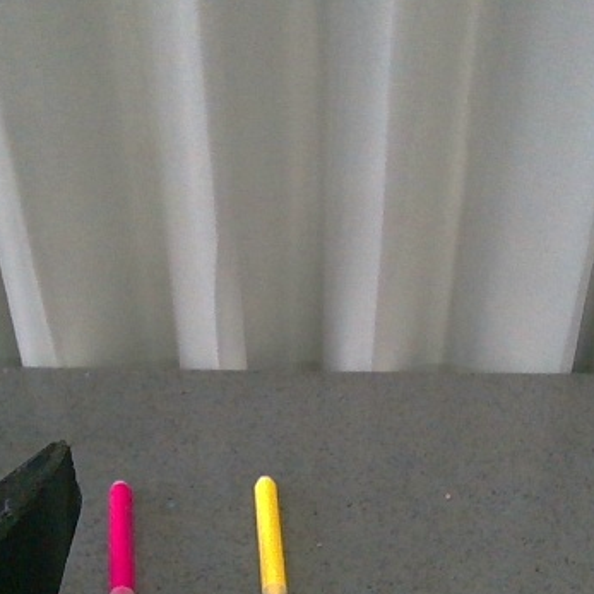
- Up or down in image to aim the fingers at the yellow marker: down
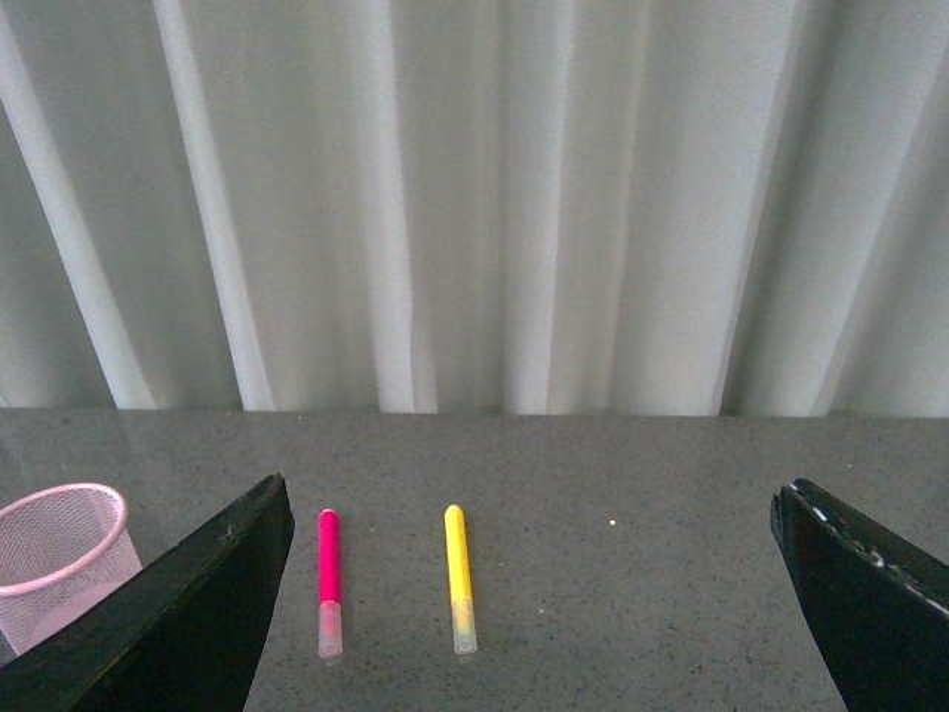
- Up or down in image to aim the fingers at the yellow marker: down
